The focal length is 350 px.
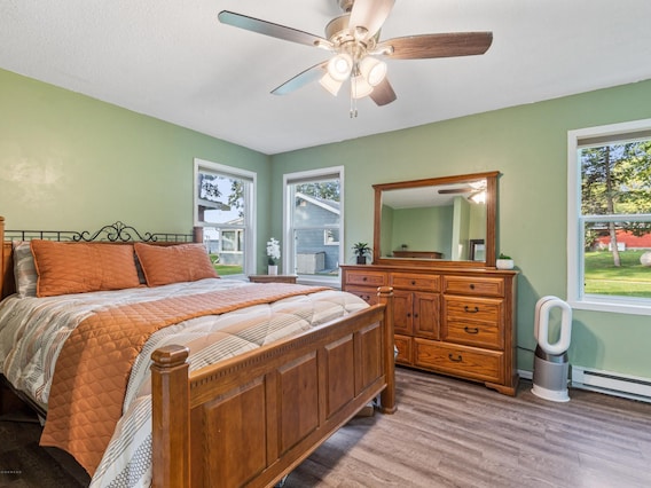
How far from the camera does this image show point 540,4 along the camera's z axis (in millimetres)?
1885

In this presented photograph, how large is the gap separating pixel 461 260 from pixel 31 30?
368 centimetres

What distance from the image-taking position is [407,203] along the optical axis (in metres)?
3.79

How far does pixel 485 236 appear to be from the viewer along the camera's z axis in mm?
3324

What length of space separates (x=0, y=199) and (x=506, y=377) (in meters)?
4.12

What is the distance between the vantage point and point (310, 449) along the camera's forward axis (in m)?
1.70

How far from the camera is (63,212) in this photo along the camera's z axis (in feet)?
9.32

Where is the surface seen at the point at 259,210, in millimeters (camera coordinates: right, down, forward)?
(-908, -467, 4738)

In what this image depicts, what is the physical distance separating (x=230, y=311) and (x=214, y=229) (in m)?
2.67

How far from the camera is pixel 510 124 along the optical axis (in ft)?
10.7

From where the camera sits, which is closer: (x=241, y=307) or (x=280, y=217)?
(x=241, y=307)

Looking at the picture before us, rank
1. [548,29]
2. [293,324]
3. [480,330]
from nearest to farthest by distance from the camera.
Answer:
[293,324]
[548,29]
[480,330]

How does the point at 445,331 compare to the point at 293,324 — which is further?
the point at 445,331

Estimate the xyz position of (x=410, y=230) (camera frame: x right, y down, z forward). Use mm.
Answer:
(918, -144, 3732)

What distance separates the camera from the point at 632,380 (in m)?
2.73

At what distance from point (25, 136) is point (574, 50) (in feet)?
13.2

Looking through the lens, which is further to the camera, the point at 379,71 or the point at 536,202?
the point at 536,202

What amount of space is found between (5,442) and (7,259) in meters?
1.21

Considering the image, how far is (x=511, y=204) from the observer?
326 centimetres

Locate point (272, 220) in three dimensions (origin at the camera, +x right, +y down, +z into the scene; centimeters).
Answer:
(-76, -34, 491)

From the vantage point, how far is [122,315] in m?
1.62

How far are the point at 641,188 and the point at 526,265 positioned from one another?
103 cm

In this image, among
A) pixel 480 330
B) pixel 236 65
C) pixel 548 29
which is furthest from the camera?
pixel 480 330
